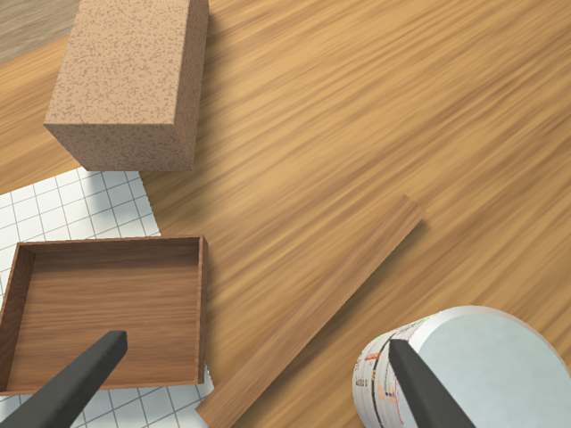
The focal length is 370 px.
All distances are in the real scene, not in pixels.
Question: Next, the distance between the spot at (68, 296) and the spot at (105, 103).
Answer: 5.4 inches

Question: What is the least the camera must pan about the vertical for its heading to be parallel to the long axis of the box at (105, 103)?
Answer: 3°

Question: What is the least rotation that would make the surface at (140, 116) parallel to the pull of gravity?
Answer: 90°

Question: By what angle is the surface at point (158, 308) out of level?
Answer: 0°

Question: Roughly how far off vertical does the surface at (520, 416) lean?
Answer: 90°

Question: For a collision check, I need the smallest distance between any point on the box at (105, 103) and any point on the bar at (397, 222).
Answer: 5.4 inches

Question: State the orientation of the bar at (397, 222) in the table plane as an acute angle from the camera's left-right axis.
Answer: 45°

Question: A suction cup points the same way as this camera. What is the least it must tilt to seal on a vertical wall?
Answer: 67°

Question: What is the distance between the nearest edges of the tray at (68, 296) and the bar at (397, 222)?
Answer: 0.3 inches

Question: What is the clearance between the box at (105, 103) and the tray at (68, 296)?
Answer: 2.5 inches

